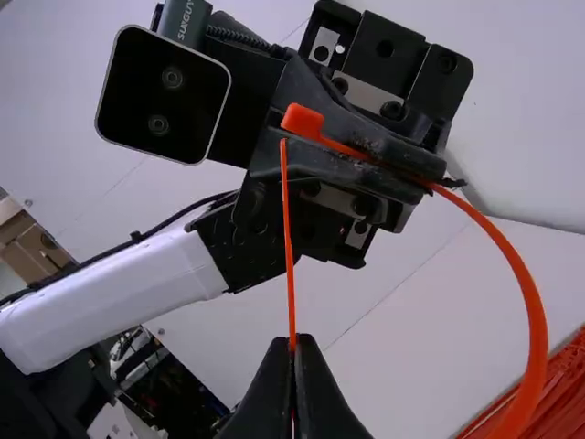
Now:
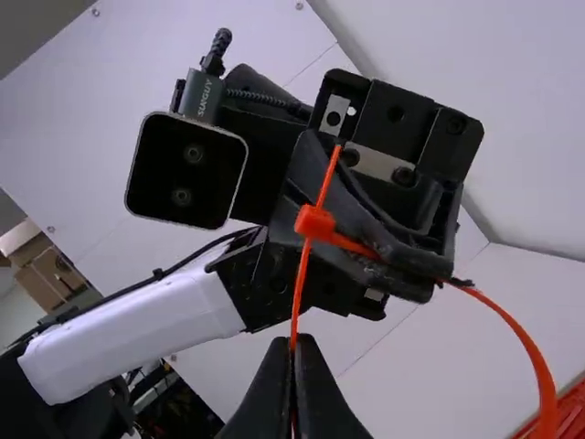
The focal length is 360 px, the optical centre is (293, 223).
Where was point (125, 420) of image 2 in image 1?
[106, 390]
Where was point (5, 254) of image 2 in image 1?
out of view
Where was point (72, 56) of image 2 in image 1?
[40, 14]
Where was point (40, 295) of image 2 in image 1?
[27, 273]
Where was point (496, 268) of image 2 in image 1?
[484, 239]
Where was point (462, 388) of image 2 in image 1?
[448, 357]
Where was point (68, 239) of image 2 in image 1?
[46, 212]
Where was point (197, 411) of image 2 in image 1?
[189, 383]
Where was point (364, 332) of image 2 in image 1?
[352, 304]
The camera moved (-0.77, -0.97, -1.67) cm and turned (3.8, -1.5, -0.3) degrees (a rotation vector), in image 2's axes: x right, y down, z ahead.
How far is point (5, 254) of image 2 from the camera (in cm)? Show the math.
In image 1: out of view, so can't triangulate
Depth: about 245.6 cm
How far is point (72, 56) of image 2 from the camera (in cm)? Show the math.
In image 1: (40, 14)
Lens distortion: small
Without the rotation = (40, 14) rotated by (-3.8, 1.5, 0.3) degrees = (63, 47)
Shift in x = 63 - 72 = -9 px, too small to triangulate
Depth: about 74.7 cm
